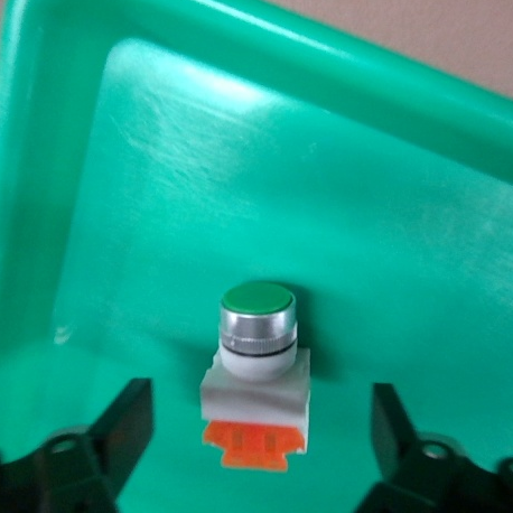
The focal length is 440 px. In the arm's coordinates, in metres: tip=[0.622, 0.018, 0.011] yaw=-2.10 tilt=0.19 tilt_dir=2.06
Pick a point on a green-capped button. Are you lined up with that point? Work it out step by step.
Green-capped button: pixel (255, 362)
Going straight down, the gripper lands at: (261, 413)
Offset right in the picture ≈ 0.001 m
Offset up in the picture ≈ 0.027 m
Picture right, in the arm's axes = (cos(yaw), sin(yaw)) = (cos(-2.10), sin(-2.10)) = (-0.505, -0.863)
Picture up, in the arm's axes = (-sin(yaw), cos(yaw)) = (0.863, -0.505)
Move = offset right × picture right + offset up × picture up = 0.001 × (-0.505, -0.863) + 0.027 × (0.863, -0.505) = (0.023, -0.014) m
New position = tip + move = (0.622, 0.018) + (0.023, -0.014) = (0.645, 0.004) m
Length of the move = √(0.023² + (-0.014)²) = 0.027 m
Lined up (within 0.02 m)? 0.027 ≥ 0.02, so no
